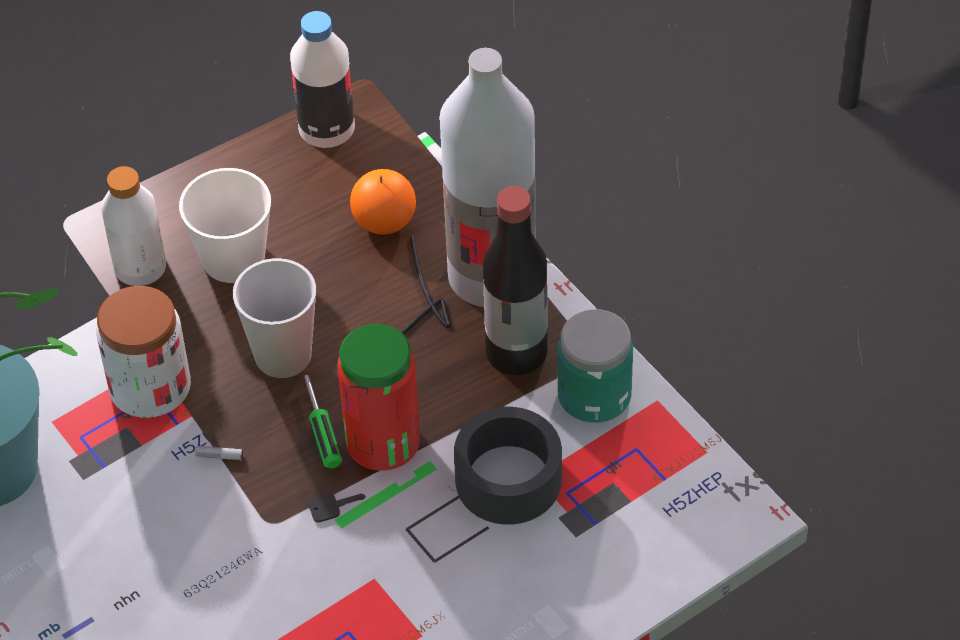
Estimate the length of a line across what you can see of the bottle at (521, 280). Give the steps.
True size ≈ 5.9 cm
Opposite edges: (483, 280), (546, 280)
Apparent size = 546 − 483 = 63 px
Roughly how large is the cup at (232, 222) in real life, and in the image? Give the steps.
True size ≈ 10.1 cm
Opposite edges: (210, 171), (251, 264)
Apparent size = √((251 − 210)² + (264 − 171)²) = 102 px
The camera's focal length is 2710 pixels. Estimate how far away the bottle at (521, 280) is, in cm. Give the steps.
Distance = focal length × true size ÷ apparent size = 2710 × 5.9 ÷ 63 = 253.8 cm
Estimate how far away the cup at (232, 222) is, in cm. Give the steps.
Distance = focal length × true size ÷ apparent size = 2710 × 10.1 ÷ 102 = 268.3 cm
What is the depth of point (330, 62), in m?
2.71
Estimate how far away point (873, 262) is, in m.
3.50
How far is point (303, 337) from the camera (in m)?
2.57
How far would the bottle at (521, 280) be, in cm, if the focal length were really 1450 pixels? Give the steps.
Distance = focal length × true size ÷ apparent size = 1450 × 5.9 ÷ 63 = 135.8 cm
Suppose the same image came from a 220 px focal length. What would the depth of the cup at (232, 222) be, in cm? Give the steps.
Distance = focal length × true size ÷ apparent size = 220 × 10.1 ÷ 102 = 21.8 cm
